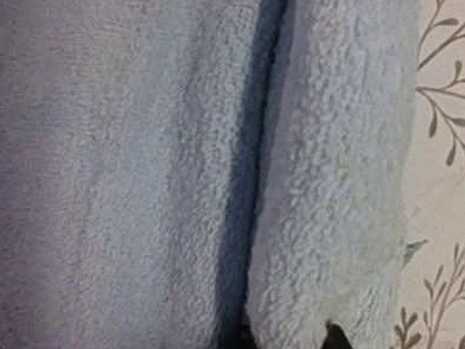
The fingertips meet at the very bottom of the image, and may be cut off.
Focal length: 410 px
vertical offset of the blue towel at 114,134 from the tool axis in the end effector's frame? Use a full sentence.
The TCP, moving up or down in the gripper's frame to center on the blue towel at 114,134, needs to go 4.5 centimeters up.
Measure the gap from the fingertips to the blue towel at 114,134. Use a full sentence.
The blue towel at 114,134 is located 6.9 centimeters from the end effector's fingertips.
